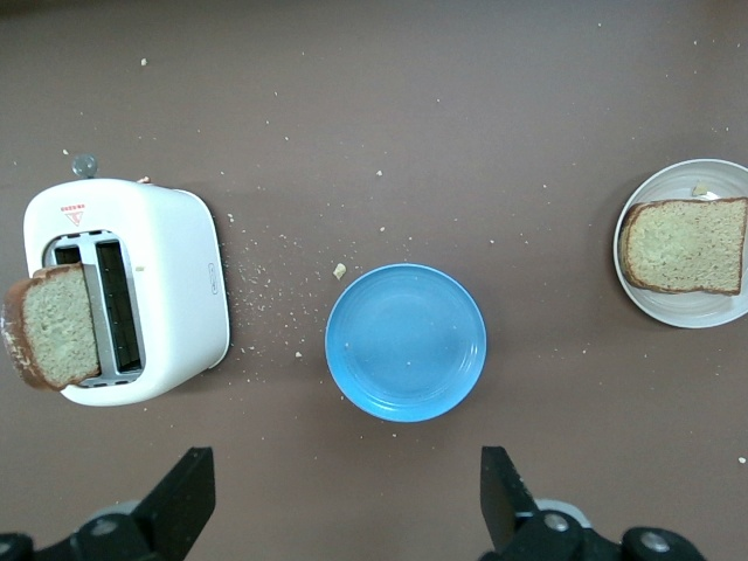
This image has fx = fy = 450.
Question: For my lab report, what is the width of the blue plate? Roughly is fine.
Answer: 195mm

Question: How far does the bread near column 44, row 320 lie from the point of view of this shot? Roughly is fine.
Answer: 382mm

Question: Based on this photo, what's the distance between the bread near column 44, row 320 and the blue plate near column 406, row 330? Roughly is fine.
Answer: 372mm

